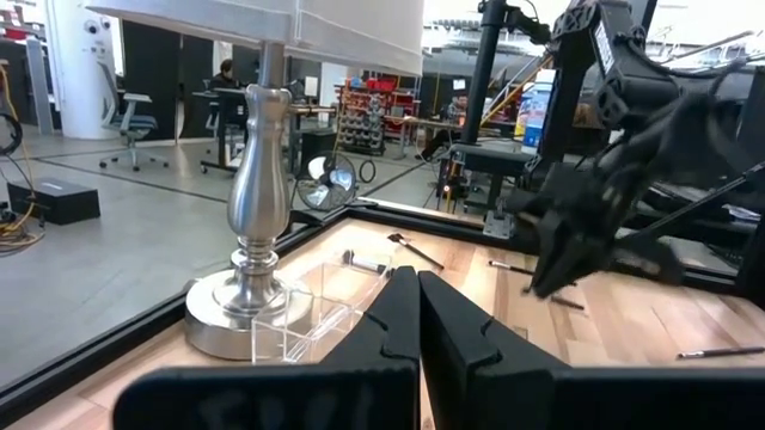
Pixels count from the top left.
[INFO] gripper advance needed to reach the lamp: 17 cm.
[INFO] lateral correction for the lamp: Left: 3 cm.
